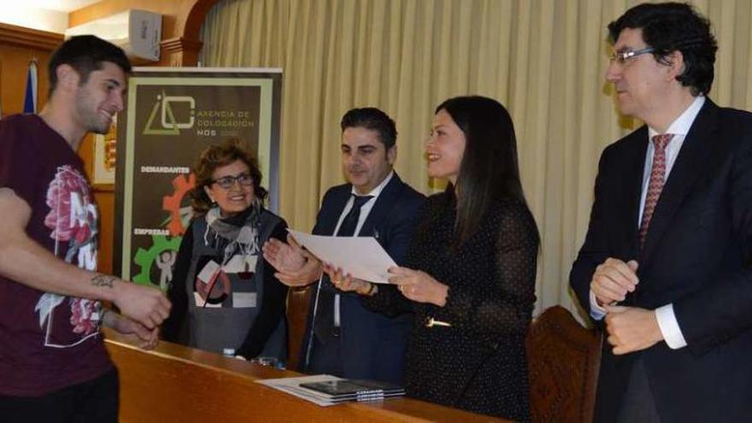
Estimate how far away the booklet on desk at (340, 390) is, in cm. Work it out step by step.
Opposite edges: (267, 386), (401, 387)
Actual size: about 32.0 cm
Apparent size = sqrt((401 - 267)^2 + (387 - 386)^2) = 134 px
Focal length: about 850 px
Depth = focal length * actual size / apparent size = 850 * 32.0 / 134 = 203.0 cm
